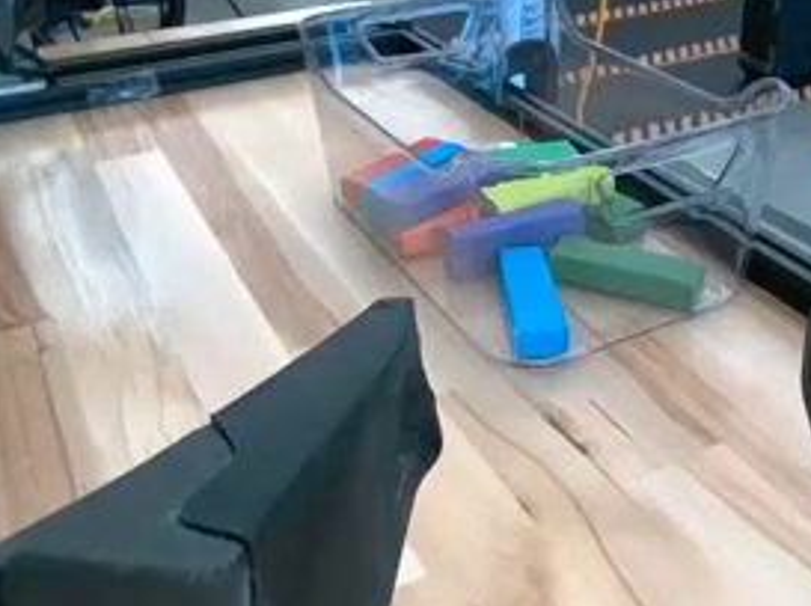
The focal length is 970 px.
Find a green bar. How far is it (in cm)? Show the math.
Location: (625, 268)
Edges: (550, 252), (703, 289)
Size in pixels = √((703 - 550)² + (289 - 252)²) = 157 px
True size ≈ 7.9 cm
Distance = focal length · true size / size in pixels = 970 · 7.9 / 157 = 48.8 cm
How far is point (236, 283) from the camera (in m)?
0.494
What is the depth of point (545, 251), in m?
0.503
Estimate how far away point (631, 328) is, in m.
0.464
